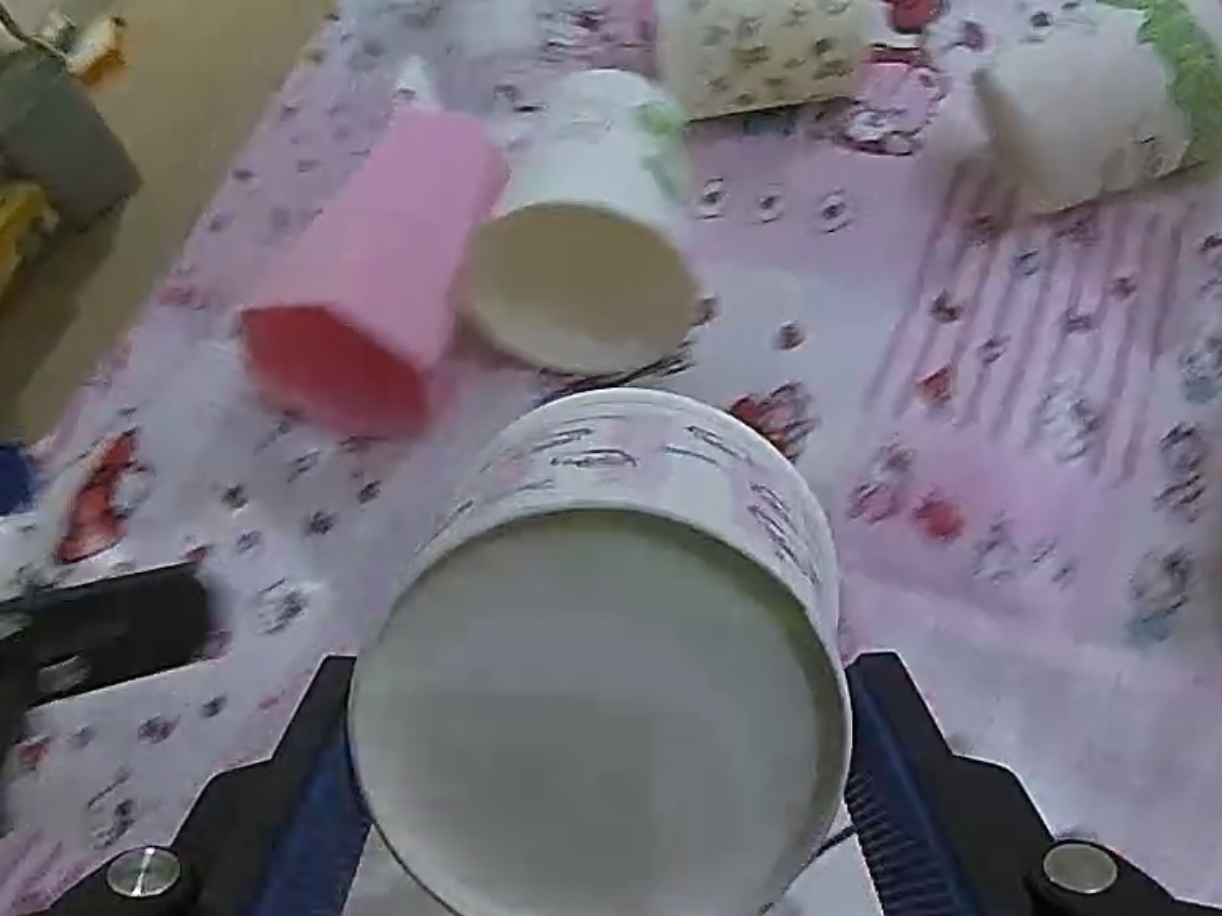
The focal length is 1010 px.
Suppose the robot wants the pink cup located at (345, 332) dead centre in its view. Should it rotate the camera right or left?
Answer:
Left
Suppose a person claims the pink cup located at (345, 332) is farther from the lens than the Hello Kitty cup located at (601, 702). Is that person wrong or right?
Answer:
Right
Turn this picture upside down. Is the pink cup located at (345, 332) then on the right or left of the Hello Kitty cup located at (601, 702)?
Answer:
Right
